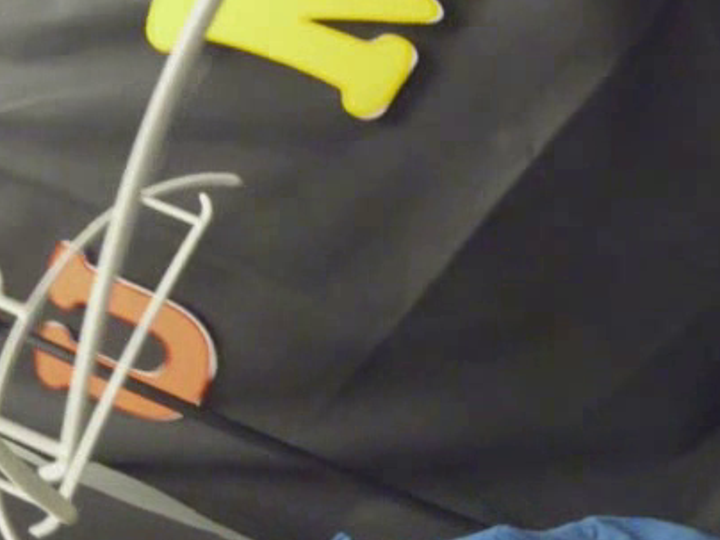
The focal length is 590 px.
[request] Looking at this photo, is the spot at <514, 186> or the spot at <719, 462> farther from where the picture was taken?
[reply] The more distant is the spot at <719, 462>.
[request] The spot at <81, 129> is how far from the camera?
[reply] The spot at <81, 129> sits about 60.1 centimetres away.
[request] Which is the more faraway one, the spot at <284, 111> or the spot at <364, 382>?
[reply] The spot at <364, 382> sits farther back.
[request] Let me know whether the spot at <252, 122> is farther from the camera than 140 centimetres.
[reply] No
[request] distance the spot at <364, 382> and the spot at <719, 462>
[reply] Close to 58.1 centimetres.
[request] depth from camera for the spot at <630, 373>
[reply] 65.8 centimetres, roughly.
